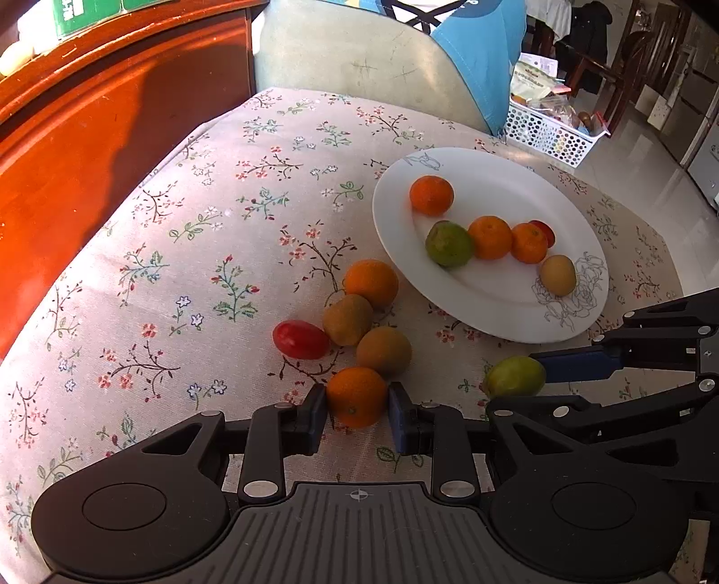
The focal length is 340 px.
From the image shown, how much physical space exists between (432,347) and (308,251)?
10.3 centimetres

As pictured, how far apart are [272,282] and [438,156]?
188 millimetres

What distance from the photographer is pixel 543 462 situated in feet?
0.21

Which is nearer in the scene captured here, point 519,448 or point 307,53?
point 519,448

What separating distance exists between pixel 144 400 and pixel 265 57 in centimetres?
41.9

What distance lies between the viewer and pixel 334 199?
0.823 feet

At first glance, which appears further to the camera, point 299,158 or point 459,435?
point 299,158

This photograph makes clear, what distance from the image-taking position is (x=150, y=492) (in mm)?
51

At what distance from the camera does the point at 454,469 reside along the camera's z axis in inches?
2.65

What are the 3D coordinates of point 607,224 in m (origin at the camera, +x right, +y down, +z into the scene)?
(0.265, -0.092, 0.280)

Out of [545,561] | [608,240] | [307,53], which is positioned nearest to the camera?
[545,561]

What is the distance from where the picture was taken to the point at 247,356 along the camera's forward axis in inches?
7.08

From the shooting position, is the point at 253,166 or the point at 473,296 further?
the point at 253,166

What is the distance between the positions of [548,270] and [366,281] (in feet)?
0.43

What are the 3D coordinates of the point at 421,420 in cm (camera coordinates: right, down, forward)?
(2.1, 3.8, 11.1)

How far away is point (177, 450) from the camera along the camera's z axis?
77 millimetres

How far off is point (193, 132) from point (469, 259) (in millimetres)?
312

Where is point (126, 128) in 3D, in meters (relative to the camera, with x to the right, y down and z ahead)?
(-0.209, -0.163, 0.213)

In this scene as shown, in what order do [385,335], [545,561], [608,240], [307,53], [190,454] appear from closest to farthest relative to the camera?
1. [545,561]
2. [190,454]
3. [385,335]
4. [608,240]
5. [307,53]

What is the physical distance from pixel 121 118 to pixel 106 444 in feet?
0.85

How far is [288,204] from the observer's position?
0.25 metres

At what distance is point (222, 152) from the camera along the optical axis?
0.28 meters

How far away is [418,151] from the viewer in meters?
0.30
